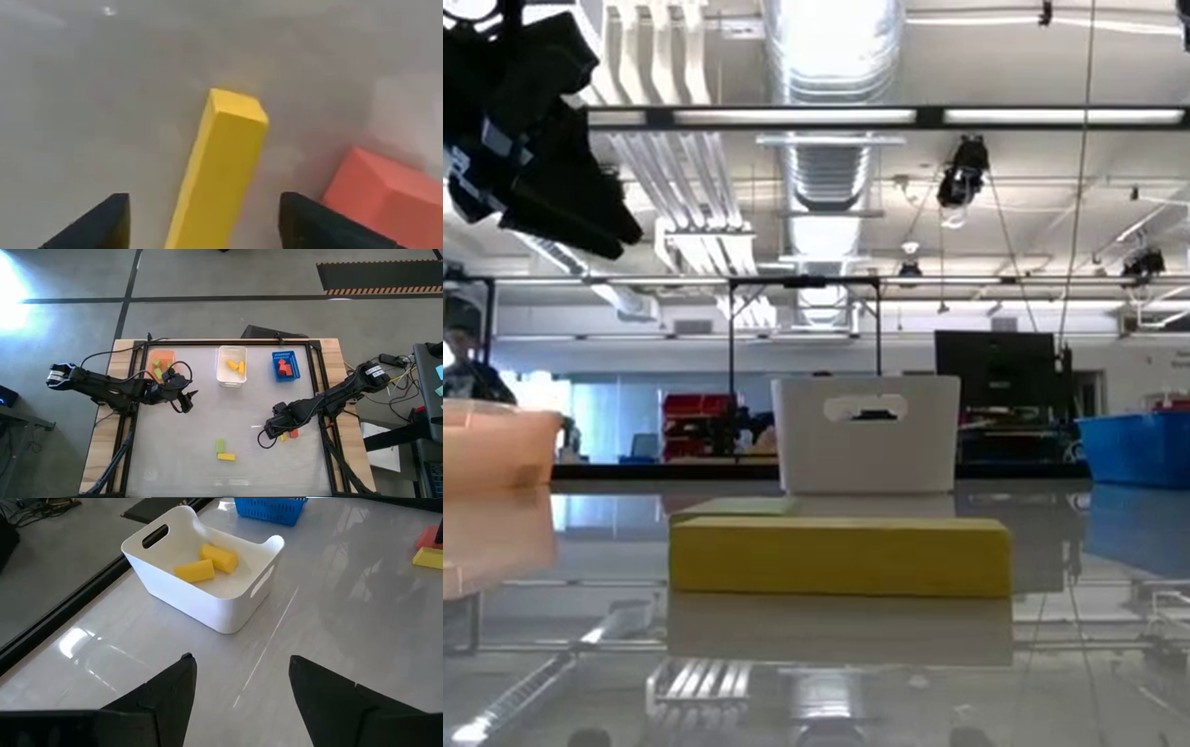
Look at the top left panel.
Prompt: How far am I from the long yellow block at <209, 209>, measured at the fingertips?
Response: approx. 0.005 metres

